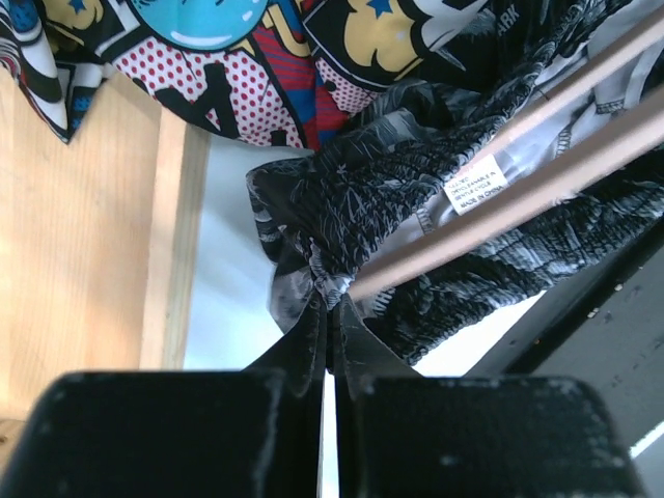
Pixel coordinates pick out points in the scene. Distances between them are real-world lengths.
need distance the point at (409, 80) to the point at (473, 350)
22.0 cm
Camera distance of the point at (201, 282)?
31.1 cm
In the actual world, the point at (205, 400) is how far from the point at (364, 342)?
6.5 cm
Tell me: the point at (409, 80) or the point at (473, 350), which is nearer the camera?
The point at (409, 80)
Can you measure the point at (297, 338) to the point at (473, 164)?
18.9 cm
